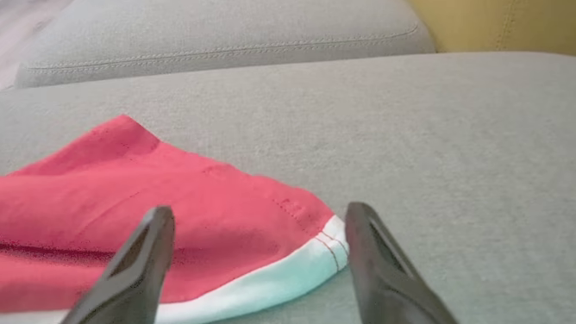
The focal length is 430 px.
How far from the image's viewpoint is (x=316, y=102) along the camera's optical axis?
29.7cm

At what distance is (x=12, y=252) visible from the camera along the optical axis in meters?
0.17

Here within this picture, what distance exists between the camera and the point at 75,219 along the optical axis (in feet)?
0.55

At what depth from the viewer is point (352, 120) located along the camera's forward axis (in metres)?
0.27

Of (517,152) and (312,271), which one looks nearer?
(312,271)

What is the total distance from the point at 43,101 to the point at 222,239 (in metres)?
0.23

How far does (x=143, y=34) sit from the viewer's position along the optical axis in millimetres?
530

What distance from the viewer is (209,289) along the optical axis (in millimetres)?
158

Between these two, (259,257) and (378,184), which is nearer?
(259,257)

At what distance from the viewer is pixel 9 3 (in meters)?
2.13

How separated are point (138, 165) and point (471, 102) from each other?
0.22m

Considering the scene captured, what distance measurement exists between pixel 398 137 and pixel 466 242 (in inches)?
3.36

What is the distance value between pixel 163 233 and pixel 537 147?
8.98 inches

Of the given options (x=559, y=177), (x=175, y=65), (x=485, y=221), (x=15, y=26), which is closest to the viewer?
(x=485, y=221)

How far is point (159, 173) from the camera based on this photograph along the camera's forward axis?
186 mm

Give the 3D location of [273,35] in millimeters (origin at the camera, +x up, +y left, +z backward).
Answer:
(154, 18, -528)

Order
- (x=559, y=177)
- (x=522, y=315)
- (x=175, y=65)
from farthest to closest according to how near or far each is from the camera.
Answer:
1. (x=175, y=65)
2. (x=559, y=177)
3. (x=522, y=315)

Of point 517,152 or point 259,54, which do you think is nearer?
point 517,152

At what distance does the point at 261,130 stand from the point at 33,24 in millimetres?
1984

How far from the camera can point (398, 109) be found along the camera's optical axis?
28.5 centimetres

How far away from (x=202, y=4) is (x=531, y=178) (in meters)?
0.48

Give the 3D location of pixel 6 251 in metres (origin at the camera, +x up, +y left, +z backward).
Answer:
(-0.037, 0.116, -0.165)

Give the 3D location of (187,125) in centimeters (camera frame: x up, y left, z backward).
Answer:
(2.3, 6.4, -26.7)
